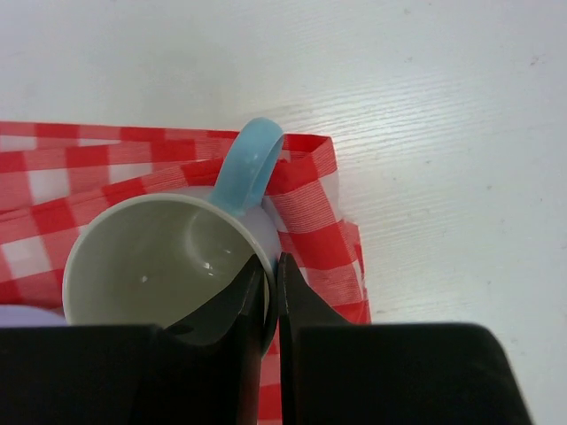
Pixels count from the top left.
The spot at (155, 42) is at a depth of 24.7cm.
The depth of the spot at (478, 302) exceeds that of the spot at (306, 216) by 4.9cm.
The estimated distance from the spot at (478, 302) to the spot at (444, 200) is 8.4cm.
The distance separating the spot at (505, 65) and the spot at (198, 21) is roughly 21.9cm.
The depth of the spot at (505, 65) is 24.3cm.
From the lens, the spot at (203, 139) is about 25.0cm away.
